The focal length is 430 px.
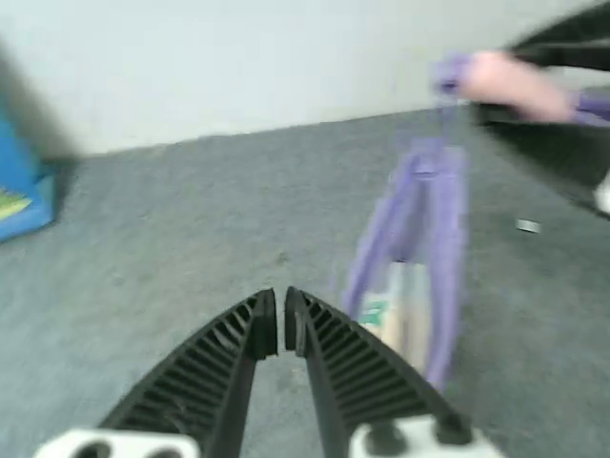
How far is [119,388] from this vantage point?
0.35 metres

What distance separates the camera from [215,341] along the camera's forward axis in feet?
0.36

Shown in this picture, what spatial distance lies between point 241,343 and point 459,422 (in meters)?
0.05

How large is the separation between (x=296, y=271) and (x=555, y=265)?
0.23 metres

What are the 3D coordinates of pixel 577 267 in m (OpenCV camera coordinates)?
(0.243, 0.036, 0.377)

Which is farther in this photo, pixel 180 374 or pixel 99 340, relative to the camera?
pixel 99 340

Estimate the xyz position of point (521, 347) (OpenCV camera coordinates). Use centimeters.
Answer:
(17.9, 9.7, 34.7)

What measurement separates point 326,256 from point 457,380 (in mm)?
155

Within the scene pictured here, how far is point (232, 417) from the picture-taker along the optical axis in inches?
3.62

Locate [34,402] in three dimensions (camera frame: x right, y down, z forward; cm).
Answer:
(-20.9, 14.1, 34.6)

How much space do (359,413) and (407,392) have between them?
11 mm

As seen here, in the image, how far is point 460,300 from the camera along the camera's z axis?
1.181 ft

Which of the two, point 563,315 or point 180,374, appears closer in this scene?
point 180,374

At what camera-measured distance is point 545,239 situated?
0.39m

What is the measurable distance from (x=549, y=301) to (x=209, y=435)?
1.200 ft

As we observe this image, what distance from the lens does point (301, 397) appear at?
1.057 feet

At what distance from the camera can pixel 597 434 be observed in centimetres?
32.1

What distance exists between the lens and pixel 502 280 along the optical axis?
1.212 feet

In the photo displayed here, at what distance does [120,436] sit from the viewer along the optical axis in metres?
0.07

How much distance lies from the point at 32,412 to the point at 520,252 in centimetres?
42.4

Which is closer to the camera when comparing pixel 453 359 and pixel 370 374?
pixel 370 374
